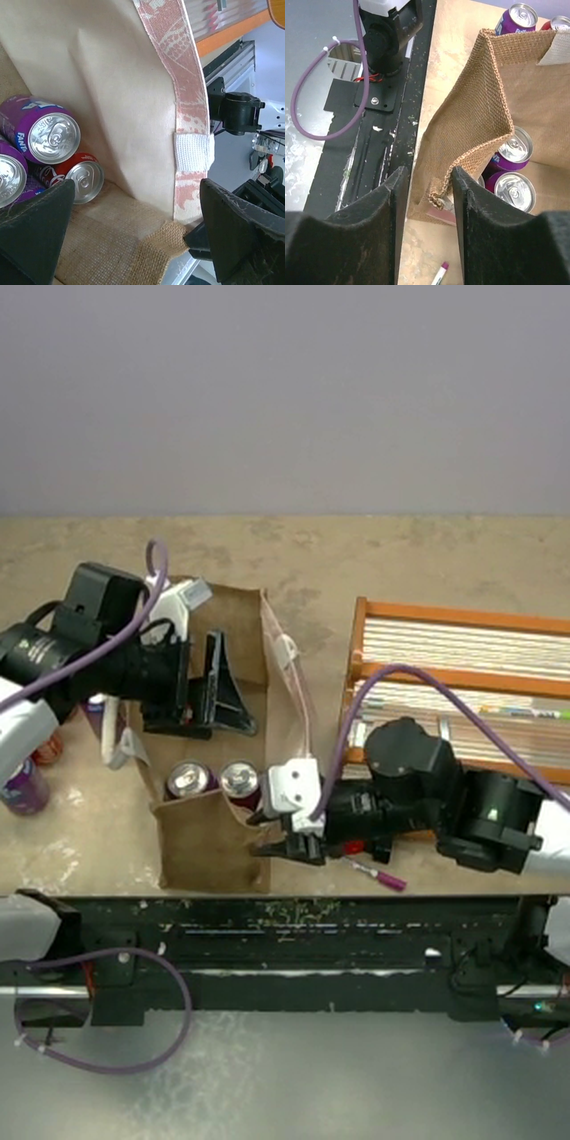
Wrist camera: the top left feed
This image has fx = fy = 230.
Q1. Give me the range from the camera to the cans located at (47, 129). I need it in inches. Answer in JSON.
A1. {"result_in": 9.0}

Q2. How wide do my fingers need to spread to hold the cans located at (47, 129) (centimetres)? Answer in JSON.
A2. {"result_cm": 5.8}

